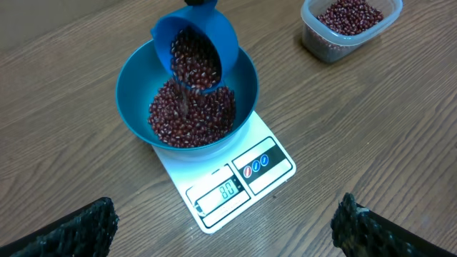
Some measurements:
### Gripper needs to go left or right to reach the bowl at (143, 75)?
left

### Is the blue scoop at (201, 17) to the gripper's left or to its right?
left

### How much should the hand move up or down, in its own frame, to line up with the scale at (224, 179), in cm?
down 12.4 cm

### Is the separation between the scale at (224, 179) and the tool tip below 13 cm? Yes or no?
no

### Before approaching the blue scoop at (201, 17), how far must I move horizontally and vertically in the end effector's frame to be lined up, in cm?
left 2.6 cm, then up 7.1 cm

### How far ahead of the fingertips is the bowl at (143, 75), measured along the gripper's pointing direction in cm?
24.0 cm

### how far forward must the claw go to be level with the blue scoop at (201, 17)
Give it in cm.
16.9 cm

